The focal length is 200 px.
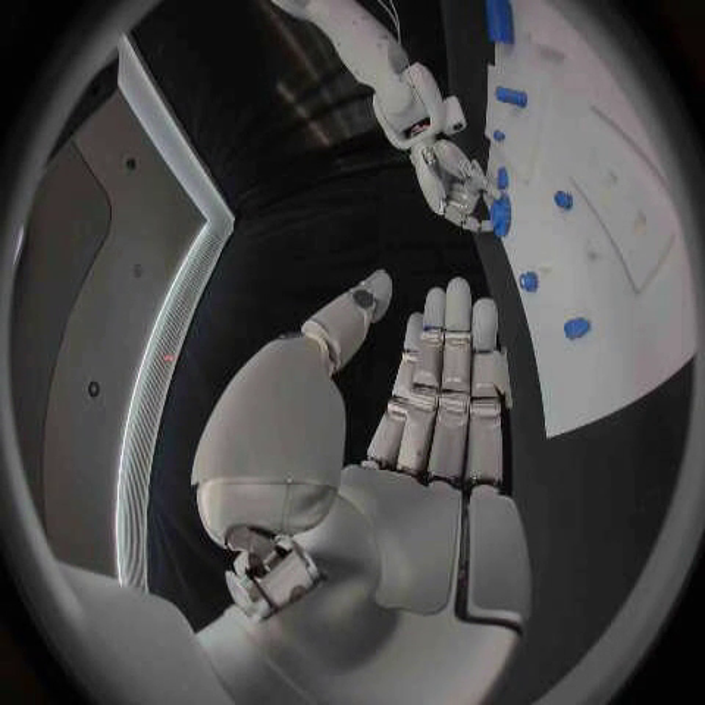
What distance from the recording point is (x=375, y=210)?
39.30 inches

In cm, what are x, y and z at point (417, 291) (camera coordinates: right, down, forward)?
(25.2, -19.5, 75.9)

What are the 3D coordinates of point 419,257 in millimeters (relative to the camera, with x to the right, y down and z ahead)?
(283, -333, 810)

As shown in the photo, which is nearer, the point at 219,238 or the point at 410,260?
the point at 410,260

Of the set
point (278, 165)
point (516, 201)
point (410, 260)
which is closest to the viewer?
point (516, 201)

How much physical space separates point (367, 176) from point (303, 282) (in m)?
0.76

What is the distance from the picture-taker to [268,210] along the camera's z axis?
4.571 ft

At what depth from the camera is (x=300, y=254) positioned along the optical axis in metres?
1.05

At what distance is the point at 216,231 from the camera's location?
1342 mm

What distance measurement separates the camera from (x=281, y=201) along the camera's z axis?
1.37 m

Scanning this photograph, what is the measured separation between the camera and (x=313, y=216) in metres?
1.15

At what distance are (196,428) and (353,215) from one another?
4.385 feet

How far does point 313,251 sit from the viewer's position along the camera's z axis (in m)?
1.03

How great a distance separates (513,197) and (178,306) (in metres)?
1.85

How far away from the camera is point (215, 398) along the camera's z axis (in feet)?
2.94

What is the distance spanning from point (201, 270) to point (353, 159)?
4.452ft

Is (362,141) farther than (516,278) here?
Yes

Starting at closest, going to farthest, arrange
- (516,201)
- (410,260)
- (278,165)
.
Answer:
(516,201) → (410,260) → (278,165)

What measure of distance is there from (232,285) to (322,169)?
0.89m

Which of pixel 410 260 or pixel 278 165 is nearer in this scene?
pixel 410 260

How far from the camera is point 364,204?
104.0 centimetres

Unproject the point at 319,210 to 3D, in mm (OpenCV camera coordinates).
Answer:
(-228, -733, 1153)

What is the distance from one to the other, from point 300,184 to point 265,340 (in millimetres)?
1006
